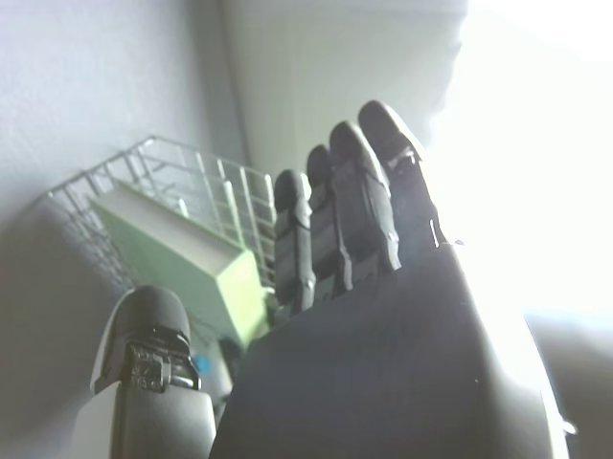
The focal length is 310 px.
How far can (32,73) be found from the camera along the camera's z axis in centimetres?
22.0

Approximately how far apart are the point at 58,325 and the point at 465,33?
19.04 inches

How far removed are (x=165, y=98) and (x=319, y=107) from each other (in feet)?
0.57

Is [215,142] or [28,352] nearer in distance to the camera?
[28,352]

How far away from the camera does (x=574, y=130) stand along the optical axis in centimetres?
31.5

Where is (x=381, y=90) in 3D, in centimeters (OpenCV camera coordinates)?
(6.5, -16.7, 35.1)

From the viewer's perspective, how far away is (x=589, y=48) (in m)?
0.27

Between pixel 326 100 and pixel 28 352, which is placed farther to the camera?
pixel 326 100

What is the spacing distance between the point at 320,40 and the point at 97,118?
0.23 metres

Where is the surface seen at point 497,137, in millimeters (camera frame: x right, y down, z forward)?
(191, -111, 342)

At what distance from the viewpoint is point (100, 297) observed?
0.33 m

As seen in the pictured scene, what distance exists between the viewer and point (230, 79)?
15.28 inches

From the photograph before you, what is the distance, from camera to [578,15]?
259 millimetres

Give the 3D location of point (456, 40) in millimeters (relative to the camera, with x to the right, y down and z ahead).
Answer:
(128, -192, 300)

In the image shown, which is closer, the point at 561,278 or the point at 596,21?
the point at 596,21

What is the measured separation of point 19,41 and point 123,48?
7.6 cm

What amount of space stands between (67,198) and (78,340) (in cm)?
15.6

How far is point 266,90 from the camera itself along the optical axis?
393 millimetres

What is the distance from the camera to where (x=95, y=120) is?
268 millimetres

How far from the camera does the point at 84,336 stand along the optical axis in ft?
1.07

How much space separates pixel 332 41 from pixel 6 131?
0.985 feet
